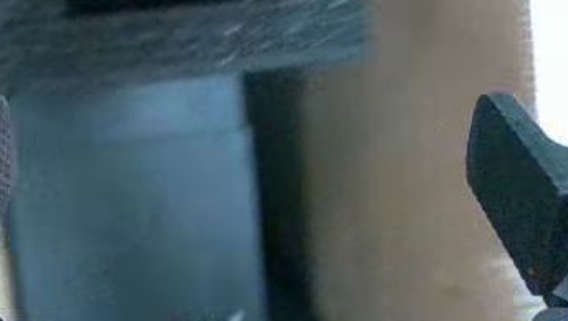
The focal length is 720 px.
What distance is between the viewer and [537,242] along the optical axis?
135 mm

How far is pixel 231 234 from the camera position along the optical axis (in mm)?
497

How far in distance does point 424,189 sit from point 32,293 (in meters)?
0.259

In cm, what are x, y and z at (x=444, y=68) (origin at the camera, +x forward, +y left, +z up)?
(34.0, -7.2, 4.3)

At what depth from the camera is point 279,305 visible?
0.566 meters

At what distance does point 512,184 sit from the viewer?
143mm

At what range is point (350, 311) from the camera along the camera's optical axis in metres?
0.501

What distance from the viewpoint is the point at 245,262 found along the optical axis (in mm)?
503

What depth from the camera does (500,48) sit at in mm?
304

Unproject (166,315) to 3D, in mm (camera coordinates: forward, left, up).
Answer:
(492, 81, -103)

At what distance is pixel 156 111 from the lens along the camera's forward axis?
468mm

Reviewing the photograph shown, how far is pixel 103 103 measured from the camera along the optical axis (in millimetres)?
454

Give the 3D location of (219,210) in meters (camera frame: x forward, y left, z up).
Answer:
(0.493, 0.045, -0.033)
